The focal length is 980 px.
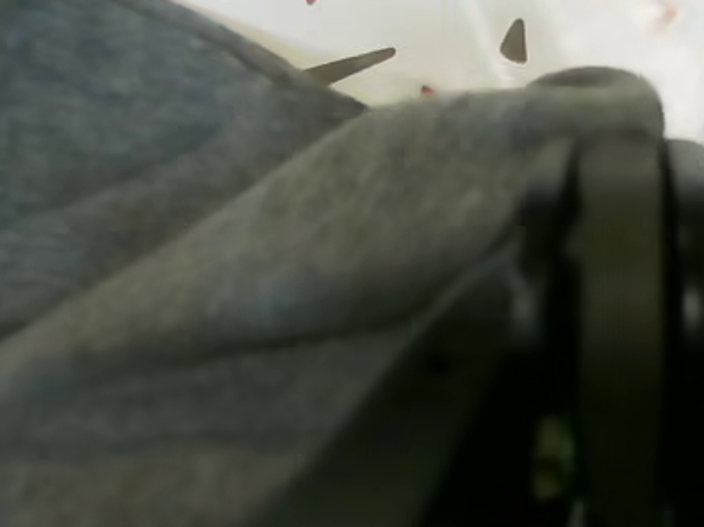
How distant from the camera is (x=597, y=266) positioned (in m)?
0.091

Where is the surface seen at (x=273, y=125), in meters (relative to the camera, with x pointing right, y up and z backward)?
(-0.013, 0.025, -0.192)

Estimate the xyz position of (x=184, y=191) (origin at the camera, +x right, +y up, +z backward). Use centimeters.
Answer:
(-2.8, 1.3, -19.3)

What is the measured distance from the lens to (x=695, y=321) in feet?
0.295

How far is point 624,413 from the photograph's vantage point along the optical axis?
0.088 metres

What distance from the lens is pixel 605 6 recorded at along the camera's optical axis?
183 millimetres

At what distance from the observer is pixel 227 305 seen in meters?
0.172

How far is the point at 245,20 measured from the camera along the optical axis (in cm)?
21.4

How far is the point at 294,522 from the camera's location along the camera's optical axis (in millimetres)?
73

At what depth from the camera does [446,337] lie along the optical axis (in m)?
0.091

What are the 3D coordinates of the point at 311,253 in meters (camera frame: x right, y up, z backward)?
(-0.005, 0.001, -0.165)

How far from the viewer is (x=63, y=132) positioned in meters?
0.204
